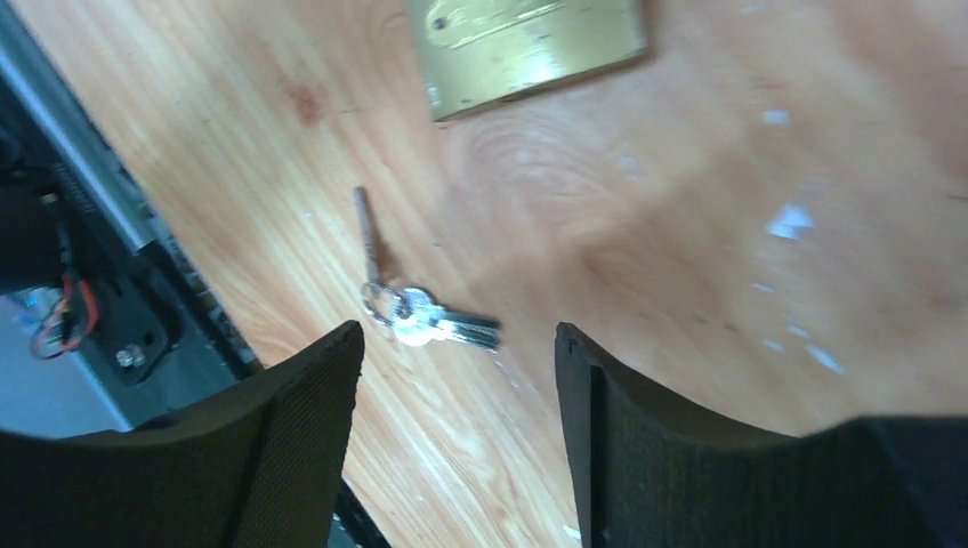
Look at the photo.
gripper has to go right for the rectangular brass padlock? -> yes
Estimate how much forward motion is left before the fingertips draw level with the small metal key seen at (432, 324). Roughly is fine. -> 1 inch
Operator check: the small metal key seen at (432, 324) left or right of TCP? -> left
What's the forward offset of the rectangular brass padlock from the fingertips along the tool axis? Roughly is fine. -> 2 inches
